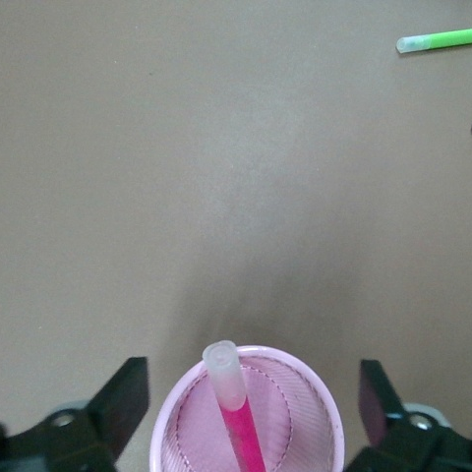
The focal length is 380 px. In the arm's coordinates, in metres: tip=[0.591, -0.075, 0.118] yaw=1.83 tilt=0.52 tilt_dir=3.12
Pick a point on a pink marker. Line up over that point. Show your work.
Pink marker: pixel (221, 359)
Spot straight below the gripper: (251, 386)
Error right in the picture ≈ -0.015 m
Error up in the picture ≈ 0.011 m
Picture right, in the arm's axes = (cos(yaw), sin(yaw)) = (cos(1.83), sin(1.83)) = (-0.256, 0.967)
Picture up, in the arm's axes = (-sin(yaw), cos(yaw)) = (-0.967, -0.256)
Move = error right × picture right + error up × picture up = -0.015 × (-0.256, 0.967) + 0.011 × (-0.967, -0.256) = (-0.007, -0.017) m
Target = tip + move = (0.591, -0.075) + (-0.007, -0.017) = (0.584, -0.092) m
Distance to move = √((-0.007)² + (-0.017)²) = 0.018 m
Lined up to begin with (within 0.02 m)? 0.018 < 0.02, so yes
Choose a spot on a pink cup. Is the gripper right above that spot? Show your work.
Pink cup: pixel (293, 407)
Spot straight below the gripper: (251, 386)
Error right in the picture ≈ 0.035 m
Error up in the picture ≈ -0.009 m
Picture right, in the arm's axes = (cos(yaw), sin(yaw)) = (cos(1.83), sin(1.83)) = (-0.256, 0.967)
Picture up, in the arm's axes = (-sin(yaw), cos(yaw)) = (-0.967, -0.256)
Move = error right × picture right + error up × picture up = 0.035 × (-0.256, 0.967) + (-0.009) × (-0.967, -0.256) = (0.000, 0.036) m
Target = tip + move = (0.591, -0.075) + (0.000, 0.036) = (0.591, -0.039) m
Distance to move = √(0.000² + 0.036²) = 0.036 m
Lined up (within 0.02 m)? 0.036 ≥ 0.02, so no
